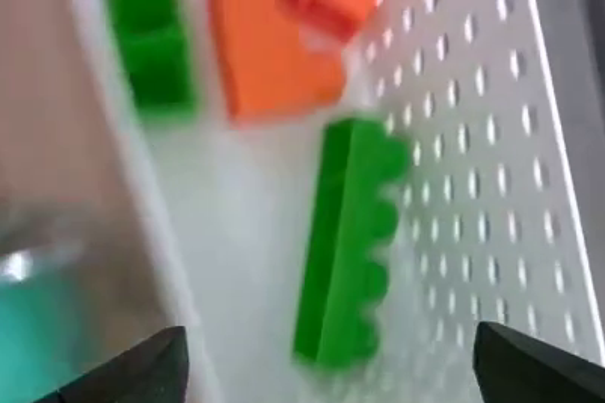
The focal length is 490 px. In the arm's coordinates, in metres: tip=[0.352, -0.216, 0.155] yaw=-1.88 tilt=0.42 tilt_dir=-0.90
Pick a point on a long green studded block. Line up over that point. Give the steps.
Long green studded block: at (364, 165)
Spot straight below the gripper: (246, 301)
Gap right in the picture ≈ 0.054 m
Gap up in the picture ≈ 0.068 m
Picture right, in the arm's axes = (cos(yaw), sin(yaw)) = (cos(-1.88), sin(-1.88)) = (-0.304, -0.953)
Picture up, in the arm's axes = (-sin(yaw), cos(yaw)) = (0.953, -0.304)
Move = gap right × picture right + gap up × picture up = 0.054 × (-0.304, -0.953) + 0.068 × (0.953, -0.304) = (0.048, -0.072) m
New position = tip + move = (0.352, -0.216) + (0.048, -0.072) = (0.400, -0.288) m
Length of the move = √(0.048² + (-0.072)²) = 0.087 m
Lined up already (within 0.02 m)? 0.087 ≥ 0.02, so no
